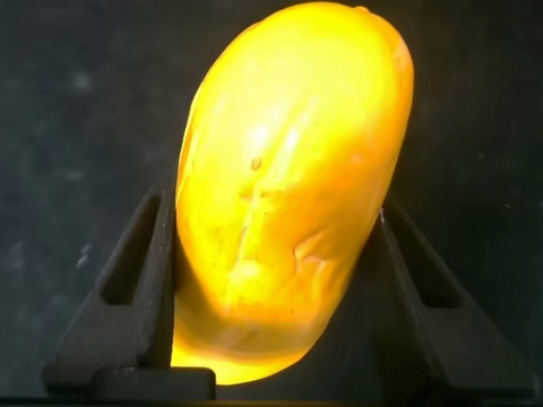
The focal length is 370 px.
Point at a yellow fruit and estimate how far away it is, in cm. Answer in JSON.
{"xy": [301, 107], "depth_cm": 8.6}
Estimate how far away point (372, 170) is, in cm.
9.3
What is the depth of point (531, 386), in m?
0.070
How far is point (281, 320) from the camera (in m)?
0.103
